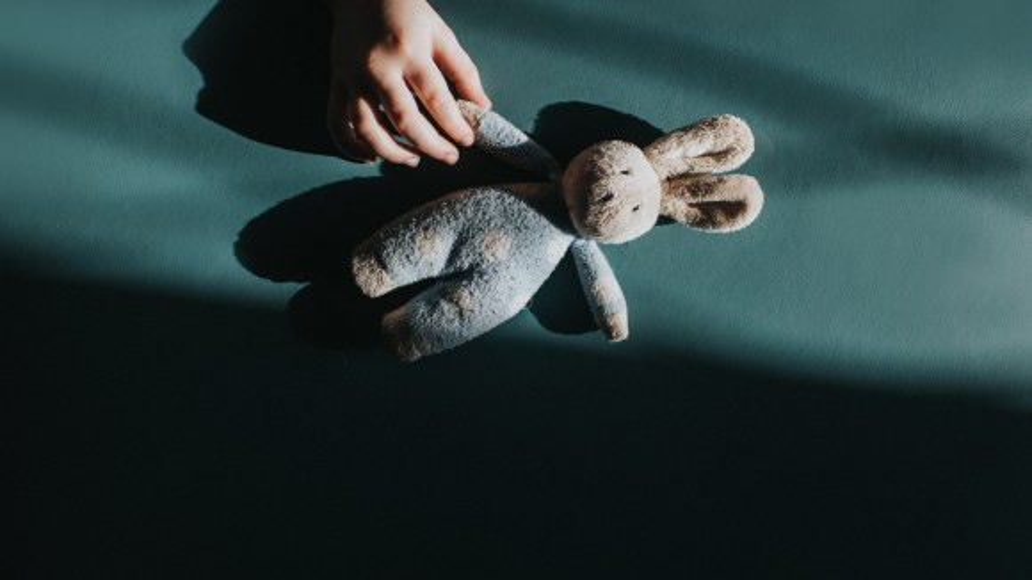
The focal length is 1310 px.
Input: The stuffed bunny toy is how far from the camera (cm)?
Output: 79.1 centimetres
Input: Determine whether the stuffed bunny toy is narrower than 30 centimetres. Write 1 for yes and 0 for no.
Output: 1
